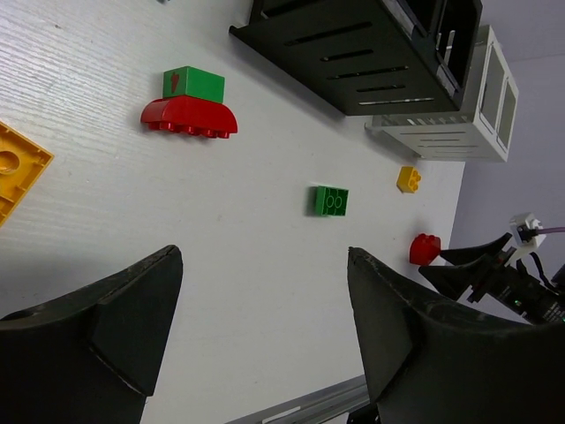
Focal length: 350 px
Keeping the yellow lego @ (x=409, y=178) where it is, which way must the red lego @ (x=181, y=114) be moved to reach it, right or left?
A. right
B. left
A.
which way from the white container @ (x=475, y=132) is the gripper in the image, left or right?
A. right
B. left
B.
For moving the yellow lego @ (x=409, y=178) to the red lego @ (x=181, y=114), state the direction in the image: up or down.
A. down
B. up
B.
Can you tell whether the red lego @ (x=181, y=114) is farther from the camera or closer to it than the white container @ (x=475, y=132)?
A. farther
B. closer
B.
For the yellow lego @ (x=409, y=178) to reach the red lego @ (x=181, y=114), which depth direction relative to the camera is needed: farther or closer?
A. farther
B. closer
B.
